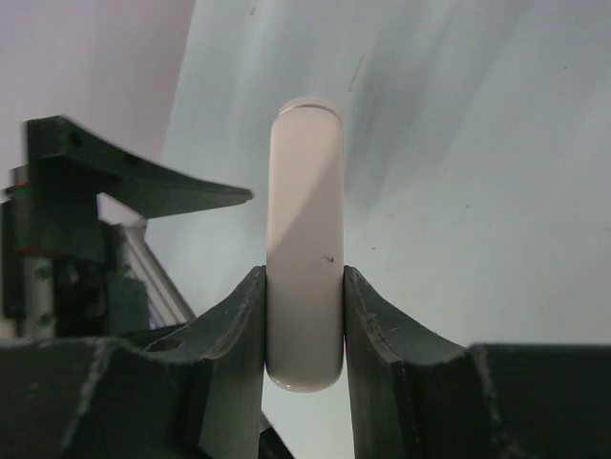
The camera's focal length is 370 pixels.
Any idea how far pixel (x=80, y=154) is from pixel (x=537, y=53) (cm)? Digits only. -> 23
What distance is pixel (x=537, y=53) from the camera at (cm)? Digits only. -> 19
Estimate the distance between the camera and pixel (x=251, y=169). Report lengths in cm. Digits only. -> 35
What's the camera's distance to pixel (x=80, y=154) (cm)? Digits only. -> 17
Say how much deeper pixel (x=525, y=322) sits than pixel (x=325, y=127). Report lengths in cm. Digits only. -> 6
Find the depth of pixel (x=134, y=317). Report lengths in cm. Digits only. -> 19
Pixel (x=552, y=300) is how far from the camera (cm)? Digits only. -> 19
I want to know how far pixel (x=134, y=317) is from pixel (x=251, y=169). Report lengths in cm. Digits only. -> 19
